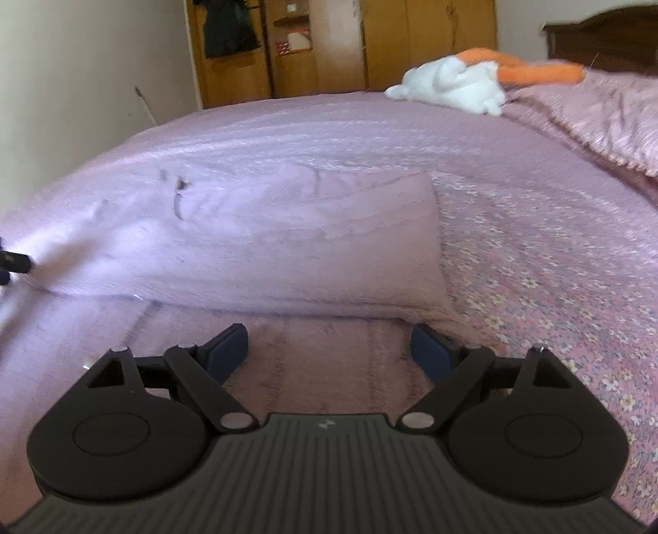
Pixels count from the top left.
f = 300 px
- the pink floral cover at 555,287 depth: 17cm
